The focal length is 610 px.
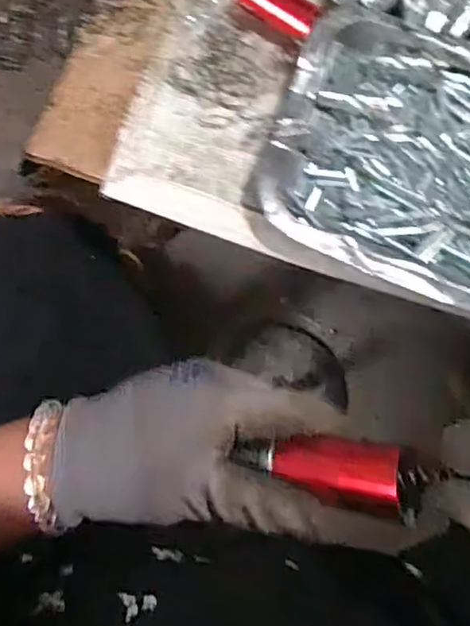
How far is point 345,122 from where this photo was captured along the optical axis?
0.404m

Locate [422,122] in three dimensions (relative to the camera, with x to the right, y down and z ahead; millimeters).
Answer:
(127, -130, 414)

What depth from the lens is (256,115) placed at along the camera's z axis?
410 millimetres

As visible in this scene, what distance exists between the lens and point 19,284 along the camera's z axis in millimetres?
473

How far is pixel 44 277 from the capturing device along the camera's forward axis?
18.59 inches

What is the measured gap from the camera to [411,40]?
414 mm

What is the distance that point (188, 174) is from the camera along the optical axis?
1.311ft

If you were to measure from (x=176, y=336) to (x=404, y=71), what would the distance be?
0.649 meters

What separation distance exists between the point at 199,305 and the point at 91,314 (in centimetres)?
49.7

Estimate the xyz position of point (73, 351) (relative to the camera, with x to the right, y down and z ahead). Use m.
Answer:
(-0.125, 0.027, 0.482)

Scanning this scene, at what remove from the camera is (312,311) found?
0.971m

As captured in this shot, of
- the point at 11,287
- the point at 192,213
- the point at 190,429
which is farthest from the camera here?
the point at 11,287

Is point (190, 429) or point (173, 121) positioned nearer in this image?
point (190, 429)

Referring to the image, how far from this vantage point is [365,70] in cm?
41.5

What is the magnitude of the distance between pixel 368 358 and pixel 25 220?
0.635 m

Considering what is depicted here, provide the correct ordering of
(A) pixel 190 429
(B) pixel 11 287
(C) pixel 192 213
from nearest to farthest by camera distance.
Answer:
(A) pixel 190 429 → (C) pixel 192 213 → (B) pixel 11 287

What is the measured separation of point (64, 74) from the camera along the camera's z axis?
40.5 centimetres

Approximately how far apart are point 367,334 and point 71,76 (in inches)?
26.39

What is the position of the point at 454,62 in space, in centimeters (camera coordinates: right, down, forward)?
(15.2, -17.4, 41.5)

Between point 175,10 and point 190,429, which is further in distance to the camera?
point 175,10

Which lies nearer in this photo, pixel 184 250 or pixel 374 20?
pixel 374 20

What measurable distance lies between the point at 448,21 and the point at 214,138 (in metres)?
0.180

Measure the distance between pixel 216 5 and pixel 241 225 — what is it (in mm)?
177
